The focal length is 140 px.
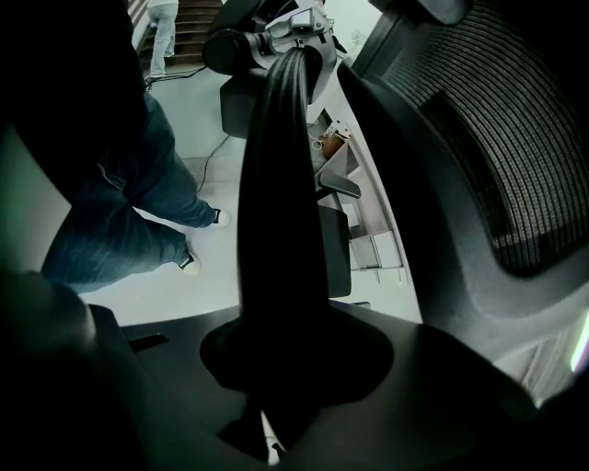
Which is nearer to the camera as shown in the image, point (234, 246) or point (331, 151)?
point (234, 246)

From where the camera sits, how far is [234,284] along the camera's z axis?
0.895 meters

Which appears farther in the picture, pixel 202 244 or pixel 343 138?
pixel 343 138

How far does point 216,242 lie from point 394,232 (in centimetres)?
112.0

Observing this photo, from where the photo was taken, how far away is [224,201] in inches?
39.44

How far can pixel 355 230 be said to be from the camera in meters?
1.080

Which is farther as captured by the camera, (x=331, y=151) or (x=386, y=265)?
(x=331, y=151)

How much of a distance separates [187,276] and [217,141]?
0.948 metres

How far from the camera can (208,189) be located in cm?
96.5

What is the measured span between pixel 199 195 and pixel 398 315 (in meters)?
2.721

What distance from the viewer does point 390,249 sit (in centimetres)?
66.5

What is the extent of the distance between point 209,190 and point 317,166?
918mm

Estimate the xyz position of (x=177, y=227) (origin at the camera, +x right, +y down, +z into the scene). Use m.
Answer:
(-0.855, -0.035, 0.810)

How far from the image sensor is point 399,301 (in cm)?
154.1

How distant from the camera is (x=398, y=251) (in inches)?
24.61

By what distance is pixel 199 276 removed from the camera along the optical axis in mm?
811

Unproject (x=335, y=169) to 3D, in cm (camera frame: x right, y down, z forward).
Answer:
(33.8, -55.2, 113.2)

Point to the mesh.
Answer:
[502, 138]
